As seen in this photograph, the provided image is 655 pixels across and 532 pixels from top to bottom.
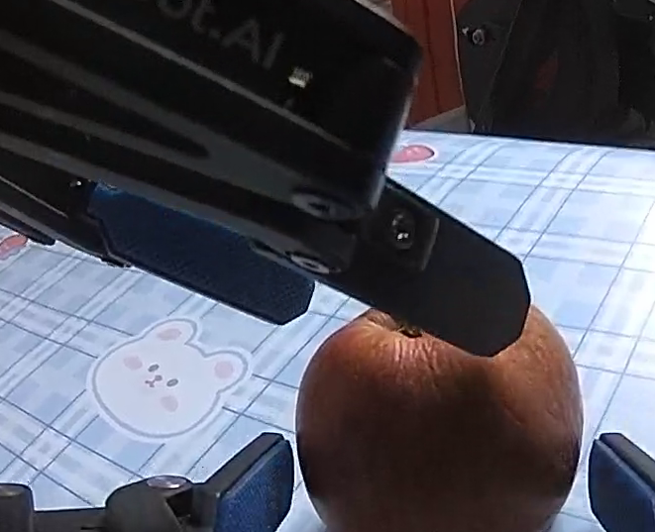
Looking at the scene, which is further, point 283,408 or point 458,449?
point 283,408

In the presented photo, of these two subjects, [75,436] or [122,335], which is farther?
[122,335]

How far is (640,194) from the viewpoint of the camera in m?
0.262

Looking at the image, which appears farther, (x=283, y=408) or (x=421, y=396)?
(x=283, y=408)

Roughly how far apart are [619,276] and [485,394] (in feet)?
0.427

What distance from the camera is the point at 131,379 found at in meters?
0.240

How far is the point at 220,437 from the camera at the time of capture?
0.206 metres

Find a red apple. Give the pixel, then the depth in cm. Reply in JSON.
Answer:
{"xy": [441, 434], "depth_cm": 11.1}

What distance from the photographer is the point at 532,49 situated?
1.032 meters

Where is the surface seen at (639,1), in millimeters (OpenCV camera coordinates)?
(287, -250, 627)

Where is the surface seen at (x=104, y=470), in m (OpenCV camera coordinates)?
(-0.065, 0.058, 0.205)

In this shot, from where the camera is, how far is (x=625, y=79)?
94.6 cm

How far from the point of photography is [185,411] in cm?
22.0

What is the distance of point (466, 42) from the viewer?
1096 mm

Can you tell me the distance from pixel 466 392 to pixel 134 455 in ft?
0.418

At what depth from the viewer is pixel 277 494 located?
12.0 centimetres

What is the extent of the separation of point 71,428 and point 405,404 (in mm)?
149
